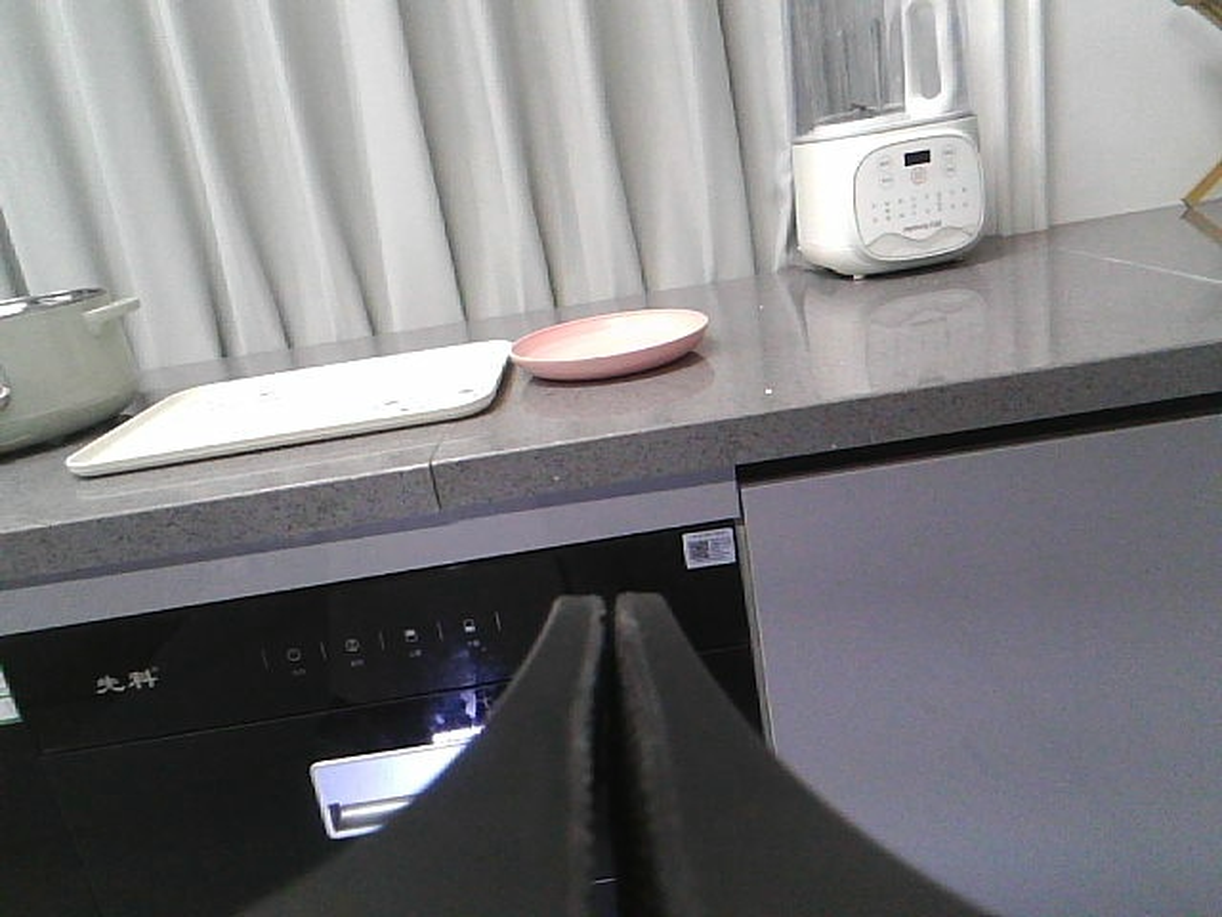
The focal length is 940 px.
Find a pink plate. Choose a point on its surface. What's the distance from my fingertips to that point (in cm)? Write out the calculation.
Where the fingertips would meet: at (612, 667), depth: about 12.0 cm
Pink plate: at (583, 358), depth: about 90.7 cm
Forward = object depth - fingertip depth = 90.7 - 12.0 = 78.7 cm
Right of the fingertips: about -2.7 cm
Down from the fingertips: about -10.0 cm
Distance = sqrt(forward^2 + right^2 + down^2) = sqrt(78.7^2 + (-2.7)^2 + (-10.0)^2) = 79.4 cm
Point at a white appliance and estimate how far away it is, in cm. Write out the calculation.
Location: (888, 176)
Edges: (794, 139), (976, 135)
Apparent span = sqrt((976 - 794)^2 + (139 - 135)^2) = 182 px
Real span: about 22.3 cm
Depth = focal length * real span / apparent span = 940 * 22.3 / 182 = 115.2 cm
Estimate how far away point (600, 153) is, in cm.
128.8
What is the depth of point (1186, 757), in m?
0.808
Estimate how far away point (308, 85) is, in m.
1.236
